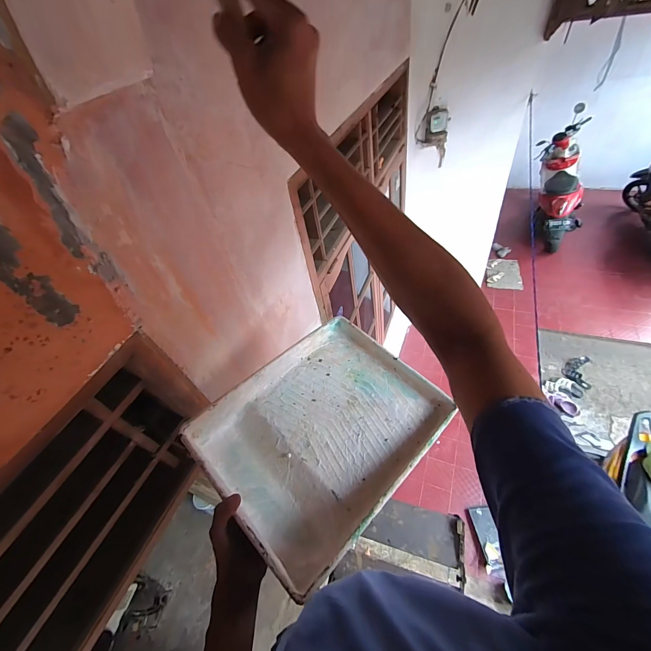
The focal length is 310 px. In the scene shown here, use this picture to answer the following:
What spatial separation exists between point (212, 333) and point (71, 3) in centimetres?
43.7

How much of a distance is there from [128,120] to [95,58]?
0.071 metres

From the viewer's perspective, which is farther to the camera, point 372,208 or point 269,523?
point 269,523

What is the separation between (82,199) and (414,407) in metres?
0.545

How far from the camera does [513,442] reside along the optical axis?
201mm

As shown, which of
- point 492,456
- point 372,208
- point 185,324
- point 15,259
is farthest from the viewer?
point 185,324

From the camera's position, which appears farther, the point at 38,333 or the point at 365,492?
the point at 365,492

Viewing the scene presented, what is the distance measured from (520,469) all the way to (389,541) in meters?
0.722

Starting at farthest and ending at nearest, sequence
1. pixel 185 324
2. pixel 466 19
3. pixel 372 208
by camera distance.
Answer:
pixel 466 19, pixel 185 324, pixel 372 208

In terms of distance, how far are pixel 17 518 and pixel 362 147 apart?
1377 mm

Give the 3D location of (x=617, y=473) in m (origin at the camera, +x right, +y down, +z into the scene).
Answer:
(1.558, 0.791, 1.652)

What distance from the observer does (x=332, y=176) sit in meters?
0.266

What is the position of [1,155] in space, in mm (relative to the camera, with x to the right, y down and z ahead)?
(-300, -158, 287)

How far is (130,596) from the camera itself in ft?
5.416

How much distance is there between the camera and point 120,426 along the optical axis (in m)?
0.500

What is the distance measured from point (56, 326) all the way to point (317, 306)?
78.5 cm

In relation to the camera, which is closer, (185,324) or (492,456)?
(492,456)

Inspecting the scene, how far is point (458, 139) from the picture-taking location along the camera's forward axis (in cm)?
217.1

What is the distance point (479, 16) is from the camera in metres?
1.738

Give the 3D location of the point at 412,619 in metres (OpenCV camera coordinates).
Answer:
(0.074, 0.251, 0.264)

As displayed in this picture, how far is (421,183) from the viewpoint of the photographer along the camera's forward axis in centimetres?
234.2

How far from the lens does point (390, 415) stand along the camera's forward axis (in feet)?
1.720

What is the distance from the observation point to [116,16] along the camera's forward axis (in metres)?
0.320
